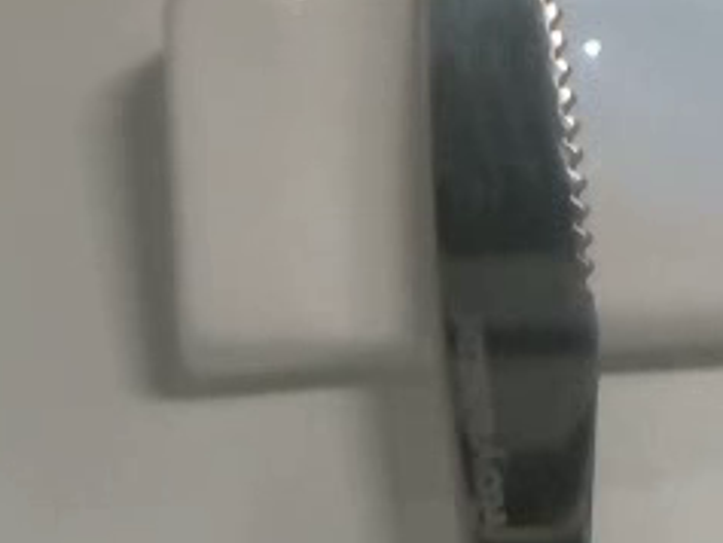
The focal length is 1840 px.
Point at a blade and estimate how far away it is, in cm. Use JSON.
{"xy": [510, 239], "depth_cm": 16.7}
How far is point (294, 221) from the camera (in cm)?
21.0
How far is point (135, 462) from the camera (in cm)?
22.4
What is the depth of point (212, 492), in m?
0.223
